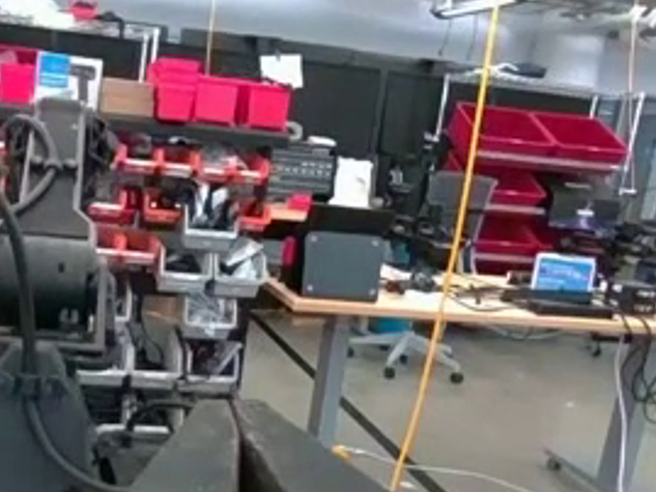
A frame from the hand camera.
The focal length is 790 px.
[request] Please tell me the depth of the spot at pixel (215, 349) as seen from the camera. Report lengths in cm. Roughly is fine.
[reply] That's 227 cm.
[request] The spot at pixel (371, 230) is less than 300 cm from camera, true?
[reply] yes
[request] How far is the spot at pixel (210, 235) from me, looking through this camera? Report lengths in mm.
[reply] About 2193 mm.
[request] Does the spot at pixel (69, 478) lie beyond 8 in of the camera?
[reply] yes
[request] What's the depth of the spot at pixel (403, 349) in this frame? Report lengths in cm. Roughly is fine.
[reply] I'd estimate 443 cm.
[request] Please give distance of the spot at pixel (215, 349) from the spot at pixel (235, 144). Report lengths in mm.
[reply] I'd say 590 mm.
